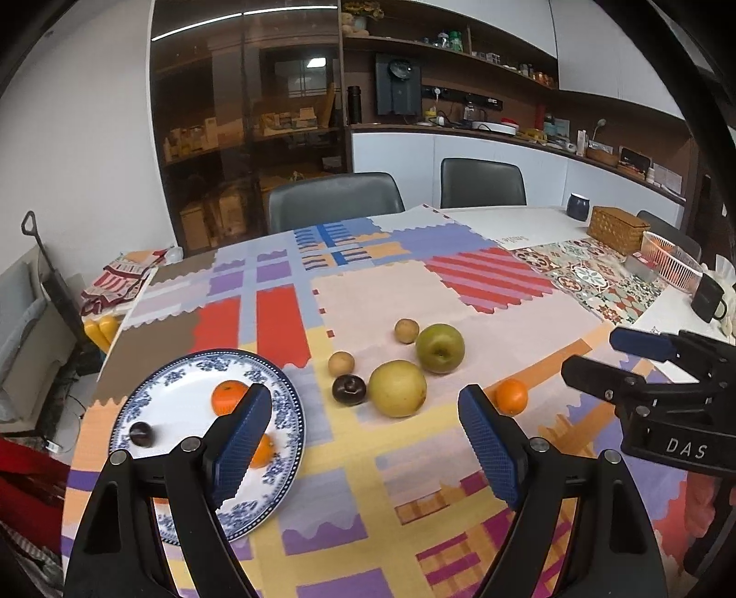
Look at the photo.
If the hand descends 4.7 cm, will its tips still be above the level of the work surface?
Yes.
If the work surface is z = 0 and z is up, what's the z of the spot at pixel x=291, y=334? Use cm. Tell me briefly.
It's 0.0 cm up.
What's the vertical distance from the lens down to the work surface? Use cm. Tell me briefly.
The camera is at 21.6 cm.
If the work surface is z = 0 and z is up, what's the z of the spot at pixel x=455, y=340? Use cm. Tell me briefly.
It's 4.0 cm up.
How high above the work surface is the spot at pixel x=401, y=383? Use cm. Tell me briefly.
It's 4.1 cm up.
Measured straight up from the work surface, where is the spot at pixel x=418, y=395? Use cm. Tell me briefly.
Its height is 3.3 cm.
